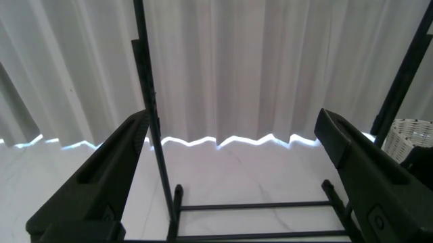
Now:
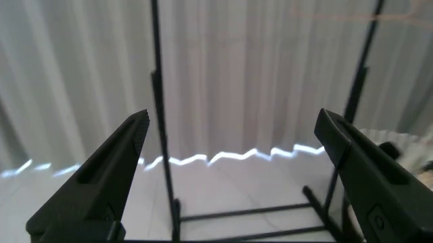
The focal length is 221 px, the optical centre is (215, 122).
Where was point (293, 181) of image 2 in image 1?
[312, 174]
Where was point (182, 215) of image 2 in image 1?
[183, 204]
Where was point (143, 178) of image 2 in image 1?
[149, 158]
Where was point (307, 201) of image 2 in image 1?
[326, 198]
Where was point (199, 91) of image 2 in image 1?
[210, 67]
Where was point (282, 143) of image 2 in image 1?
[304, 129]
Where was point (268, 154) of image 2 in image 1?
[286, 141]
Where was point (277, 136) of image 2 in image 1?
[298, 121]
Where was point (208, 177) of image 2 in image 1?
[216, 163]
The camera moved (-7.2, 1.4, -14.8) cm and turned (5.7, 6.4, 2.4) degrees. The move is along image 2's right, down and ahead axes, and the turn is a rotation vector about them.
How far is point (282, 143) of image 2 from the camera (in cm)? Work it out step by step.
In image 1: (304, 129)
Lens distortion: small
Without the rotation = (304, 129) rotated by (-5.7, -6.4, -2.4) degrees = (278, 147)
Disparity in x = 278 - 282 = -4 px, too small to triangulate
Depth ~ 156.1 cm
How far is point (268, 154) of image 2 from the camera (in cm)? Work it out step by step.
In image 1: (286, 141)
Lens distortion: small
Without the rotation = (286, 141) rotated by (-5.7, -6.4, -2.4) degrees = (261, 160)
Disparity in x = 261 - 268 = -7 px, too small to triangulate
Depth ~ 154.3 cm
